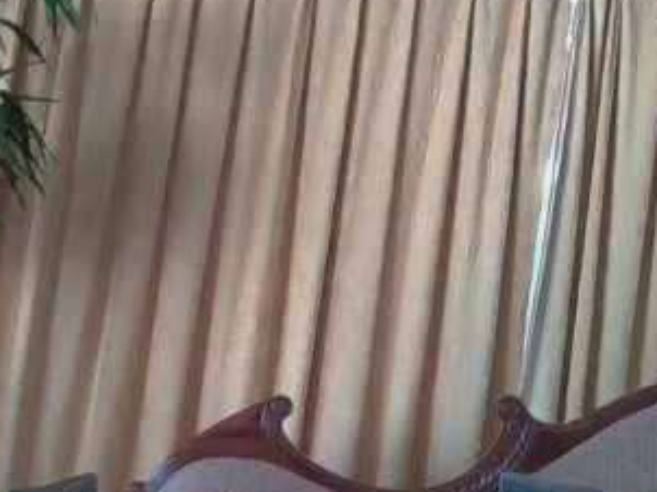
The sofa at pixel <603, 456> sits 2.050m from the camera.
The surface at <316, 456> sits 2.565m from the camera.
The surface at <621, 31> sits 2.788m from the camera.
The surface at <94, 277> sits 2.638m from the camera.
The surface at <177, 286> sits 2.641m from the camera.
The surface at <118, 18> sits 2.731m from the camera.
